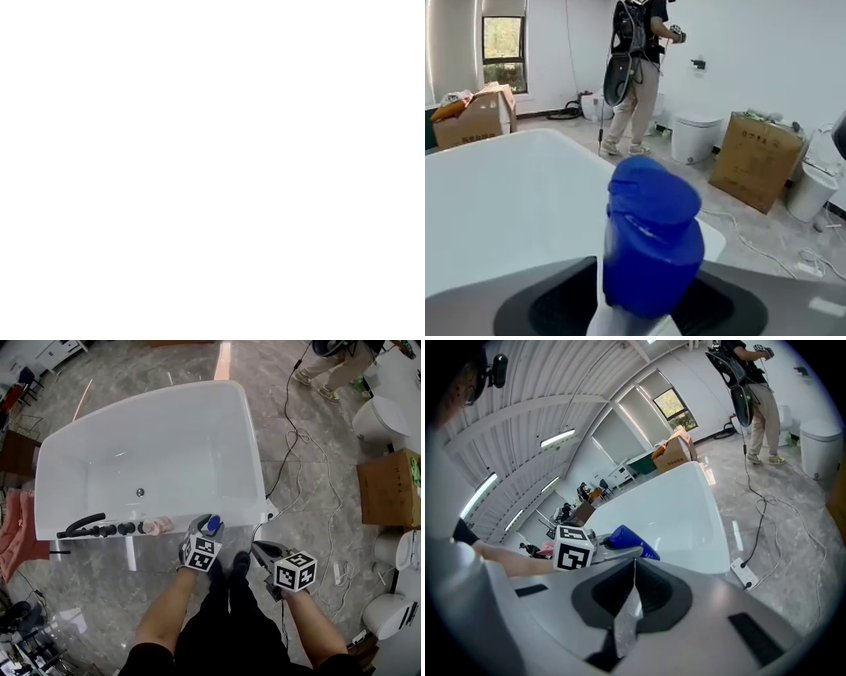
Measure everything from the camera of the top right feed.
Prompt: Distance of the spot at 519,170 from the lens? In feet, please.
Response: roughly 1.9ft

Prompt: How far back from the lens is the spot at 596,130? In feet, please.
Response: roughly 8.3ft

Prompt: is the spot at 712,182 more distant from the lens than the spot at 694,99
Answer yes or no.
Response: no

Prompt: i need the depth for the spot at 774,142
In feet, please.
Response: roughly 3.5ft

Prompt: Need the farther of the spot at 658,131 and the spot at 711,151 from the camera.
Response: the spot at 658,131

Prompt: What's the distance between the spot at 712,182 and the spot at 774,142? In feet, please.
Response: roughly 2.2ft

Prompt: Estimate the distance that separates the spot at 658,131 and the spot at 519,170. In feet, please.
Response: roughly 8.1ft

